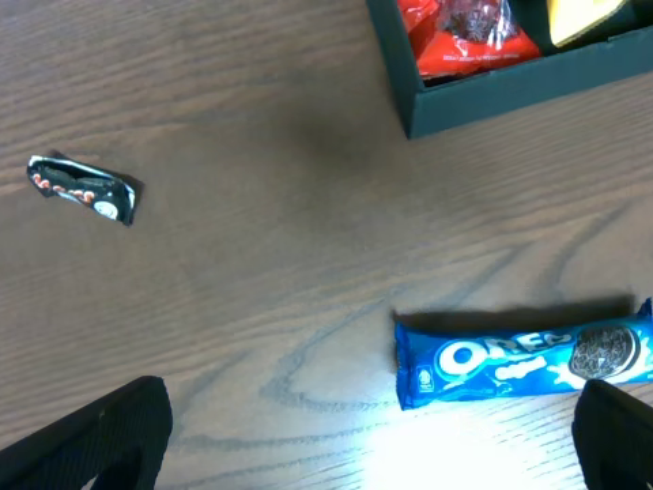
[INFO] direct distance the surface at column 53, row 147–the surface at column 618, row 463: 16.2in
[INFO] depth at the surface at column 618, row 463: 2.9in
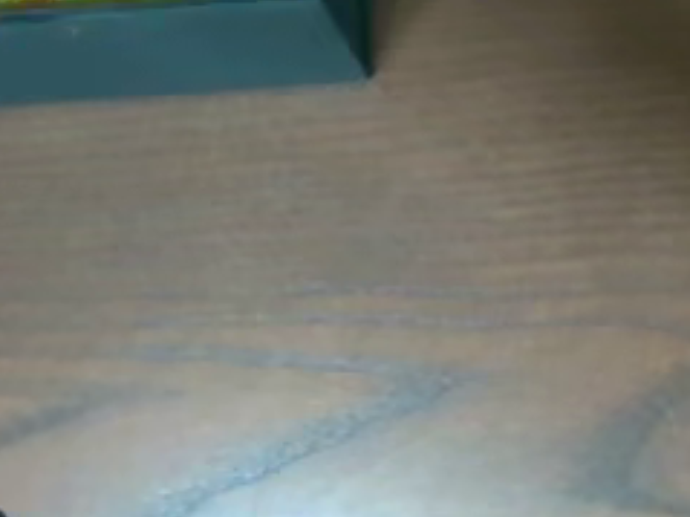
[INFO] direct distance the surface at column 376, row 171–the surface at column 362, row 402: 2.8in
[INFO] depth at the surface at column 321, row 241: 11.6in
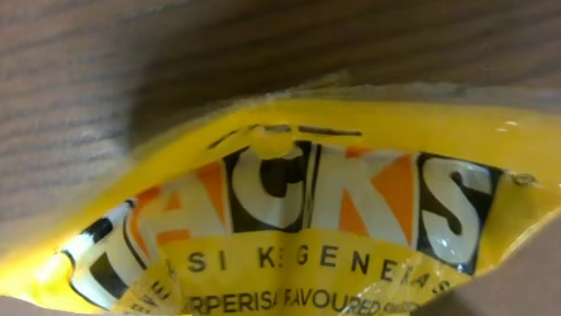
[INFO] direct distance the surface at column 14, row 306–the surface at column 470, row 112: 5.6in
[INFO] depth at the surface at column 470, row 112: 3.9in
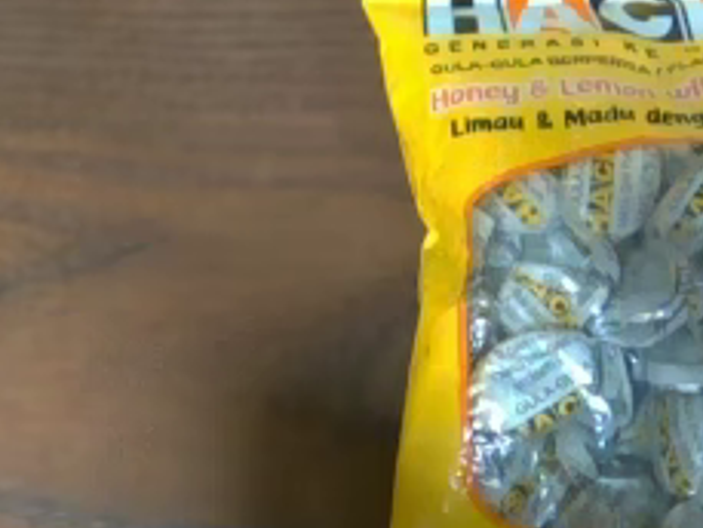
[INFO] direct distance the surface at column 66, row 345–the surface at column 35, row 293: 0.6in
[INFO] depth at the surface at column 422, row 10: 8.7in
